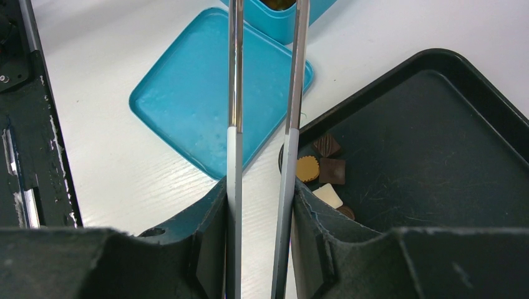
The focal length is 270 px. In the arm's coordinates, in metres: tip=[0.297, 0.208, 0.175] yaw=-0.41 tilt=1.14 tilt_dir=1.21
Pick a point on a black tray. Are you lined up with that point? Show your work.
Black tray: at (428, 130)
Going straight down, the gripper lands at: (260, 180)
Gap right in the picture ~ 0.173 m
Gap up in the picture ~ 0.077 m
Picture right, in the arm's axes = (cos(yaw), sin(yaw)) = (cos(-0.41), sin(-0.41)) = (0.917, -0.399)
Picture up, in the arm's axes = (-sin(yaw), cos(yaw)) = (0.399, 0.917)
Move = gap right * picture right + gap up * picture up = 0.173 * (0.917, -0.399) + 0.077 * (0.399, 0.917) = (0.189, 0.002) m
Goal = tip + move = (0.297, 0.208) + (0.189, 0.002) = (0.486, 0.210) m
Distance to move = sqrt(0.189**2 + 0.002**2) = 0.189 m
Lined up (within 0.02 m)? 0.189 >= 0.02, so no
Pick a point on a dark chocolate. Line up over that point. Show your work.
Dark chocolate: at (331, 165)
Going straight down, the gripper lands at: (260, 180)
Gap right in the picture ~ 0.061 m
Gap up in the picture ~ 0.036 m
Picture right, in the arm's axes = (cos(yaw), sin(yaw)) = (cos(-0.41), sin(-0.41)) = (0.917, -0.399)
Picture up, in the arm's axes = (-sin(yaw), cos(yaw)) = (0.399, 0.917)
Move = gap right * picture right + gap up * picture up = 0.061 * (0.917, -0.399) + 0.036 * (0.399, 0.917) = (0.070, 0.009) m
Goal = tip + move = (0.297, 0.208) + (0.070, 0.009) = (0.367, 0.217) m
Distance to move = sqrt(0.070**2 + 0.009**2) = 0.071 m
Lined up before the move (within 0.02 m)? 0.071 >= 0.02, so no
